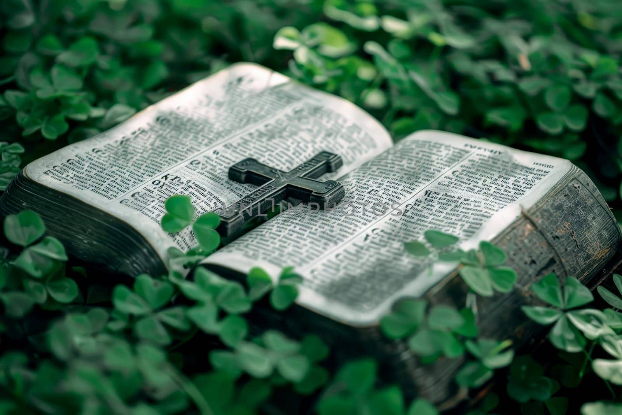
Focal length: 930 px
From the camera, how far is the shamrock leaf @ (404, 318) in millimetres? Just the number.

299

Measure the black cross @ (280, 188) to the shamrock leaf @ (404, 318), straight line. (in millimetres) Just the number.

103

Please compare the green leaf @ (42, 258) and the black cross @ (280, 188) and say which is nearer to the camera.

green leaf

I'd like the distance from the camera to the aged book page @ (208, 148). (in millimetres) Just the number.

409

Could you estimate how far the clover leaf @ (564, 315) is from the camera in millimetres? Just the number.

331

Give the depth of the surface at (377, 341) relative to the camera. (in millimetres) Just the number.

302

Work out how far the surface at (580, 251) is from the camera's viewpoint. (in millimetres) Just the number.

359

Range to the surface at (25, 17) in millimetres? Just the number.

495

